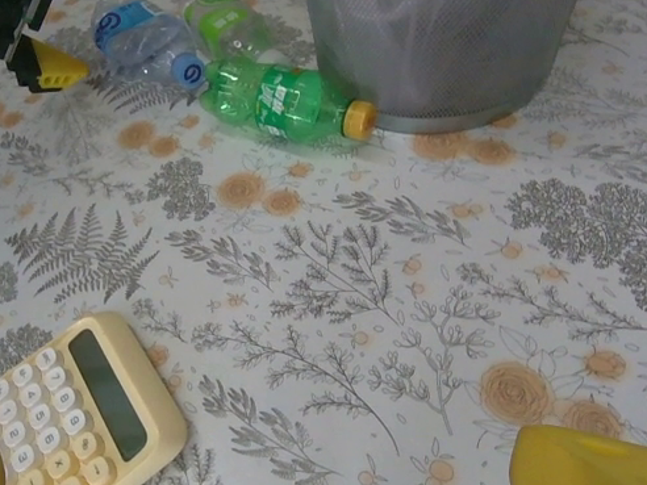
Prompt: To set a cup down right next to the calculator, which side of the image should it go on, right or left?
Response: left

Prompt: If you number the objects in this photo along a horizontal line so that the green bottle at <287, 101> gets a larger number than the calculator, do you start counting from the right or left?
Response: left

